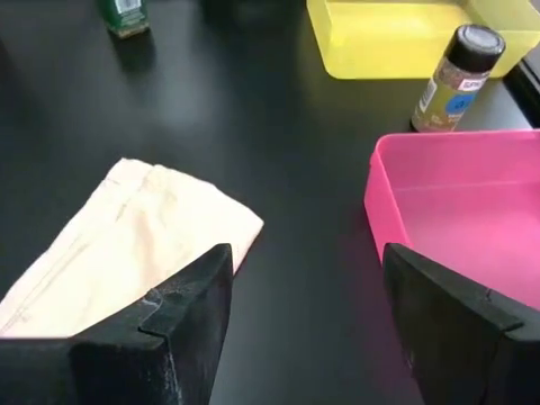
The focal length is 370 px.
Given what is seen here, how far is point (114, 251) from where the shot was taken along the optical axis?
0.940 ft

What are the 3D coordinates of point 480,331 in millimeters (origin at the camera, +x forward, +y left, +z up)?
(62, -37, -22)

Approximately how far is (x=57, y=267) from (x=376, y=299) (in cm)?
24.5

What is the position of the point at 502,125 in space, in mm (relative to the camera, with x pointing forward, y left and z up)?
(400, -262, 87)

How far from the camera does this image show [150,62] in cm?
42.1

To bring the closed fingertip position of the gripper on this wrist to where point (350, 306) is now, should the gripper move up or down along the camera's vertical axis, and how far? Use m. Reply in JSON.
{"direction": "down", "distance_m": 0.064}

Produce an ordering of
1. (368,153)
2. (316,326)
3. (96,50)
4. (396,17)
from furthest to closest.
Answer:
(396,17), (96,50), (368,153), (316,326)

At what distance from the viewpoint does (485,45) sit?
0.301 meters

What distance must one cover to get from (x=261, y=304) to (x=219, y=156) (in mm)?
147

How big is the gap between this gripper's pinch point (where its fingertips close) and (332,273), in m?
0.195

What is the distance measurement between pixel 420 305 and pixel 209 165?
0.284 metres

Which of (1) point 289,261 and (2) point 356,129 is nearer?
(1) point 289,261

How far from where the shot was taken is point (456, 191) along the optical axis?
34.3 cm

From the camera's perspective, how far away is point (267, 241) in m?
0.307

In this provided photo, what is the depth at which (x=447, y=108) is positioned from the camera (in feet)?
1.134

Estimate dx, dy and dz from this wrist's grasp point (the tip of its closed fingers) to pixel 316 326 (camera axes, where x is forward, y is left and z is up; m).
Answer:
(0.165, -0.021, -0.076)

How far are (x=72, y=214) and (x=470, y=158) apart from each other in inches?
13.66

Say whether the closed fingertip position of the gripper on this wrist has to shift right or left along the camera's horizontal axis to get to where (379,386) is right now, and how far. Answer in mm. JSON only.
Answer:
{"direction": "right", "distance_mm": 64}

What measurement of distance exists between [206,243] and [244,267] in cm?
3.6

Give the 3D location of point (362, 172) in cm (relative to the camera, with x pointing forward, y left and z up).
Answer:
(35.3, -9.1, 2.9)

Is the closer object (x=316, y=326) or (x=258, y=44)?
(x=316, y=326)

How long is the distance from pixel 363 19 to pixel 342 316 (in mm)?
406

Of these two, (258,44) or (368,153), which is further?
(258,44)

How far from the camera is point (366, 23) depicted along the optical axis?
1.606 ft

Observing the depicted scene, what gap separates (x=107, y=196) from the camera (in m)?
0.310

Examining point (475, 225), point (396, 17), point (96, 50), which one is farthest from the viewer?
point (396, 17)

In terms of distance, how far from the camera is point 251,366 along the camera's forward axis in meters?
0.257
